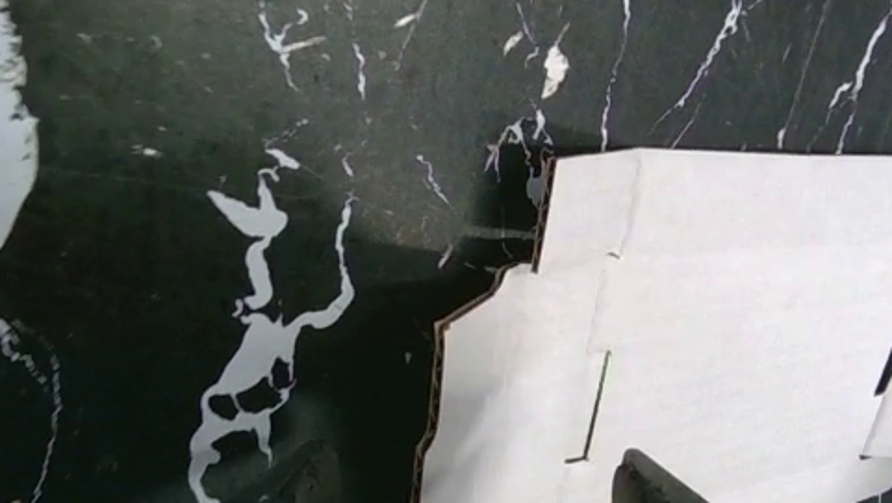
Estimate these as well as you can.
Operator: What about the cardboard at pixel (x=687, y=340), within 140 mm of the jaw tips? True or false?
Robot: True.
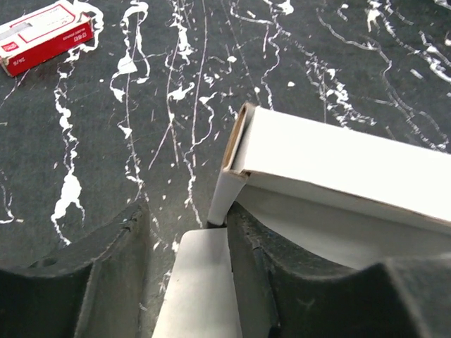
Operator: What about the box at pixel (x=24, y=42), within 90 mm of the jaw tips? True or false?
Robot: False.
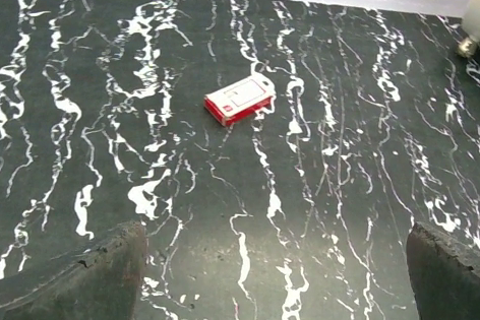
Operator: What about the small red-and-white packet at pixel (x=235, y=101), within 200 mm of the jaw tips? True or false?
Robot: False.
